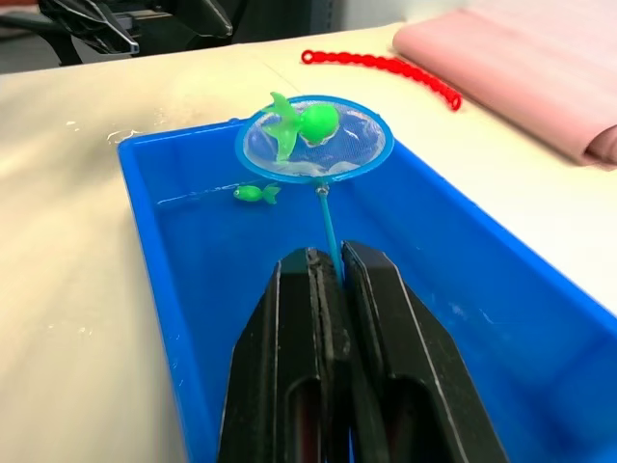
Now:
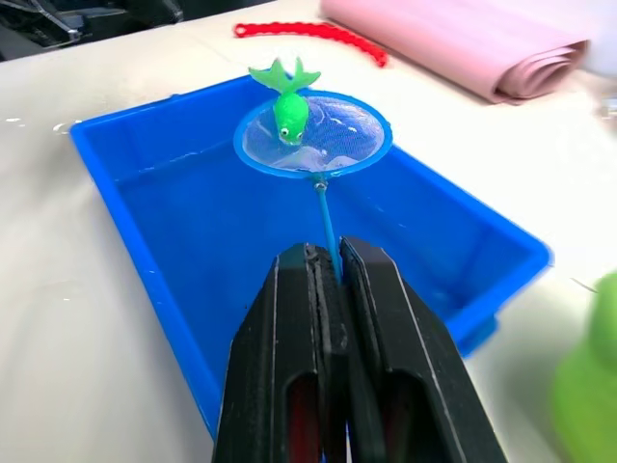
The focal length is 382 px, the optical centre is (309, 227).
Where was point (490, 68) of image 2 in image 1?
[583, 127]
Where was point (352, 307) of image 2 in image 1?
on the gripper
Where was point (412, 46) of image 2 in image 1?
[491, 93]
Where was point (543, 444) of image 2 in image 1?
out of view
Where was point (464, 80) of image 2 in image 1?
[549, 136]
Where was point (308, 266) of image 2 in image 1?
on the gripper
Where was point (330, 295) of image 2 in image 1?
on the gripper
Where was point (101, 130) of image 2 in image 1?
[150, 150]
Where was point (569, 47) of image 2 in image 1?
out of view
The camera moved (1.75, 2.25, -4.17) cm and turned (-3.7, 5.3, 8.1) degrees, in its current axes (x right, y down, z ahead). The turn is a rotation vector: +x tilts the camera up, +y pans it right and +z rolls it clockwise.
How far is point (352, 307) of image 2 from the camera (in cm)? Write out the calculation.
Match in image 1: it moves with the camera, so can't triangulate
Depth ≈ 7.0 cm
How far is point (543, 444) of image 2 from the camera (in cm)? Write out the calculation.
Match in image 1: out of view, so can't triangulate
Depth ≈ 19.8 cm
